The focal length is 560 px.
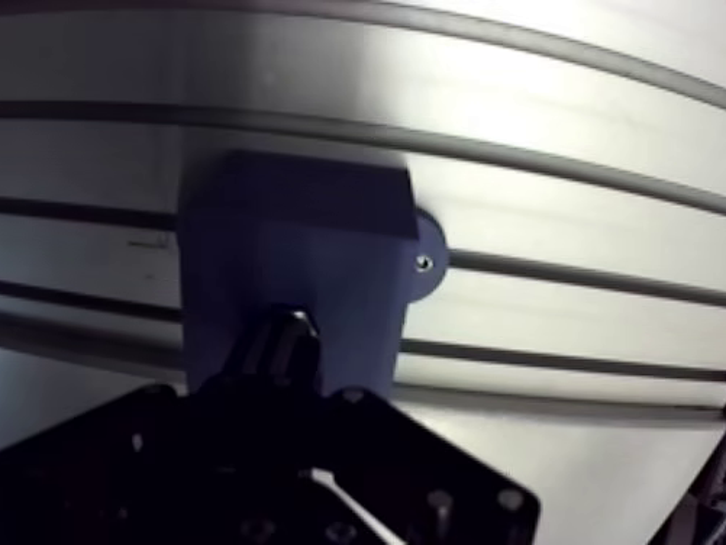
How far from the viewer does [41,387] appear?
0.278 m

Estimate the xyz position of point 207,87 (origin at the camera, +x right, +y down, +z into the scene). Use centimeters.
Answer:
(-6.3, -7.5, 21.1)

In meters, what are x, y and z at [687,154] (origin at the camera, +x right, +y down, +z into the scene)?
(0.146, -0.054, 0.216)

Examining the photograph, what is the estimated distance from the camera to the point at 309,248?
0.168m

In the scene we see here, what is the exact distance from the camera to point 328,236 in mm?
166

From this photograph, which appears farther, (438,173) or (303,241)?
(438,173)

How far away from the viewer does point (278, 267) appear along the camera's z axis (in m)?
0.171

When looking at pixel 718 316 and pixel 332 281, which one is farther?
pixel 718 316

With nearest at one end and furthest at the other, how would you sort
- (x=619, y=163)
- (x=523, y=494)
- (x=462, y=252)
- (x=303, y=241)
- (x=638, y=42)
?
(x=523, y=494)
(x=303, y=241)
(x=638, y=42)
(x=619, y=163)
(x=462, y=252)

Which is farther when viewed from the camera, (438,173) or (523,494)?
(438,173)

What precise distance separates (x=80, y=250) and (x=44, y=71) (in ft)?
0.292

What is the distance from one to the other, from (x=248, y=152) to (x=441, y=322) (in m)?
0.117

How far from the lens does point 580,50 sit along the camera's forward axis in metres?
0.205

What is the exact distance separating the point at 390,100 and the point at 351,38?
0.097 ft

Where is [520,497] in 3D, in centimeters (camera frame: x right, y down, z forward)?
(2.9, 4.1, 9.3)

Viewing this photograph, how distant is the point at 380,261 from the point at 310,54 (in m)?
0.093

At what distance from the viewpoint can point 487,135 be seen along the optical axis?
218 millimetres

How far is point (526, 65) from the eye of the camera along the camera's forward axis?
0.203m

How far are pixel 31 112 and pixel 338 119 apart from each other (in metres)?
0.148

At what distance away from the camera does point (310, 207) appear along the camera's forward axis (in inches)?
6.93

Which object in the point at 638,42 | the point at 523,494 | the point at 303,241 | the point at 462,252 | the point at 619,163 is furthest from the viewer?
the point at 462,252

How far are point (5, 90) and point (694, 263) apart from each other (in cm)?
34.2

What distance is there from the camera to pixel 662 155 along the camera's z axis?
217 millimetres
